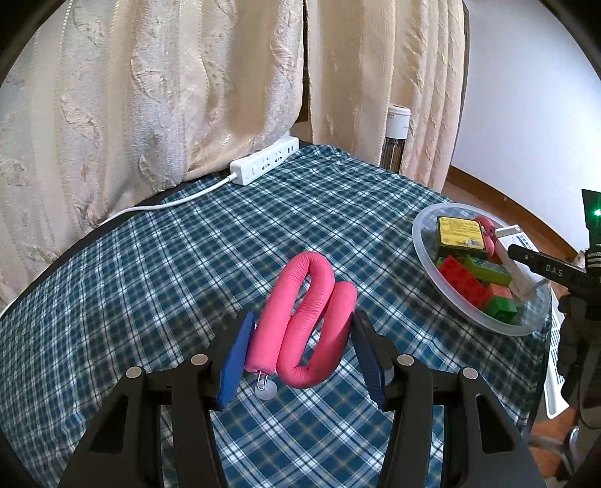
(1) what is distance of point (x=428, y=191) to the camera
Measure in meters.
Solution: roughly 0.378 m
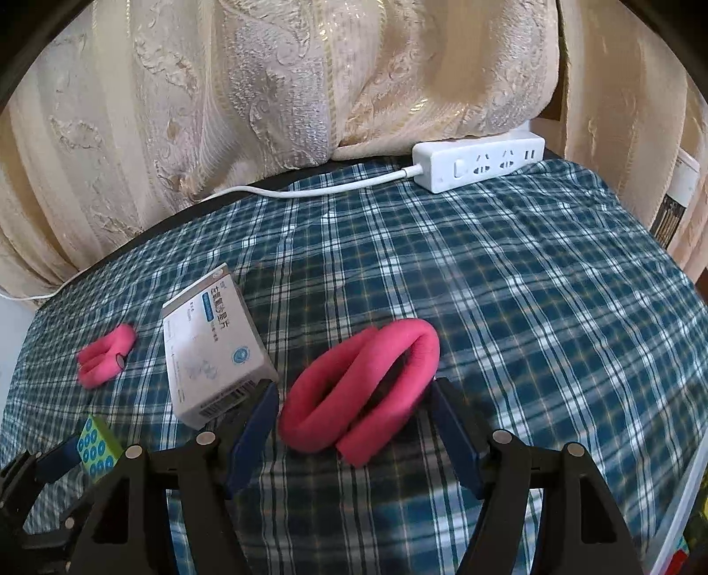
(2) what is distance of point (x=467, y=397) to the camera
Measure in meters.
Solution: roughly 0.117 m
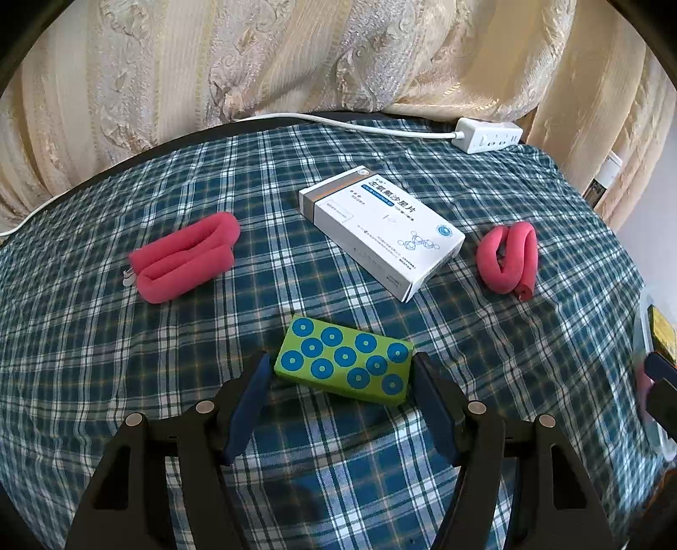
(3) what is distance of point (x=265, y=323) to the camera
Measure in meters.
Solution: roughly 0.137 m
